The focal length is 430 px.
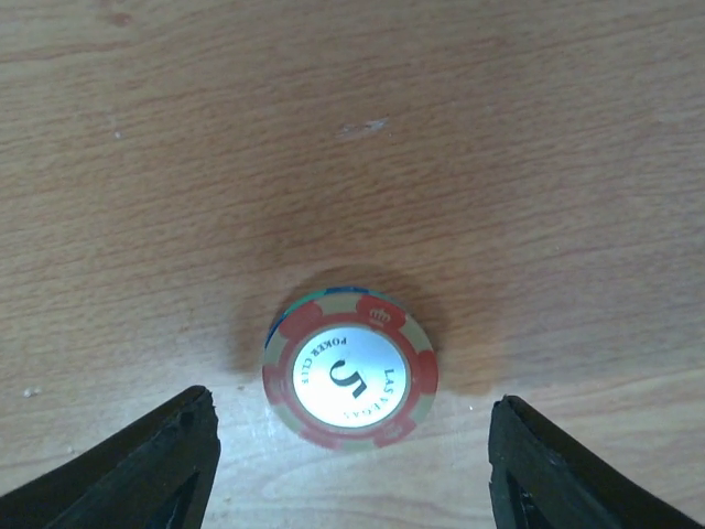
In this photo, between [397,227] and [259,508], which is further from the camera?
[259,508]

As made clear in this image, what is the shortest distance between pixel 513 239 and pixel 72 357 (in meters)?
0.11

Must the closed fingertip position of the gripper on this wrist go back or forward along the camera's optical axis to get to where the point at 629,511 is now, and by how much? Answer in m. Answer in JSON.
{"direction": "back", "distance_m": 0.044}

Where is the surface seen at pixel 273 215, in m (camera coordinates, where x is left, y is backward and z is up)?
(0.017, -0.095, 0.010)

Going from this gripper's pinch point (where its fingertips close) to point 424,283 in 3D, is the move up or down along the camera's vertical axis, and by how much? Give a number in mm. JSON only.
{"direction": "up", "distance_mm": 28}

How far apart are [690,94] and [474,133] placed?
1.67 inches

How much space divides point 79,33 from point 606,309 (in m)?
0.13

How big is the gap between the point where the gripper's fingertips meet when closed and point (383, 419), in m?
0.008

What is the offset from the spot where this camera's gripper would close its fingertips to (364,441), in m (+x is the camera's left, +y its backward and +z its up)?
(-0.001, -0.006, -0.010)

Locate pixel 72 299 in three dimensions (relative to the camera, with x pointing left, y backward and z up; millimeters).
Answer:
(67, -103, -9)

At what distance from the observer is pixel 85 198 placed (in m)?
0.10

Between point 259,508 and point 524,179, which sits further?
point 259,508

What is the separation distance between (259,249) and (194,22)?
0.05m

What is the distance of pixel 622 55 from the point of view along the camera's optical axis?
0.08 metres

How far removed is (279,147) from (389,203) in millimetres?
26

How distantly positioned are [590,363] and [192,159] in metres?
0.10

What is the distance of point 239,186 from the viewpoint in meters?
0.09

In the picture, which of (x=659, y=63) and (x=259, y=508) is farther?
(x=259, y=508)

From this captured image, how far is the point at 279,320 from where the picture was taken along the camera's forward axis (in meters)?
0.10

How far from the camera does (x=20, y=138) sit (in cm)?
9.3

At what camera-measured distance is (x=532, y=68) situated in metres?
0.08

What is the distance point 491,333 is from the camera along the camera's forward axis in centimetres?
10.0

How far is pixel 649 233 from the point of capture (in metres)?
0.09

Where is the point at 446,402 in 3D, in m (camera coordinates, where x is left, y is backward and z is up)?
(-0.023, -0.105, -0.034)

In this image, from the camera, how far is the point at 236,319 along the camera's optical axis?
0.335 feet
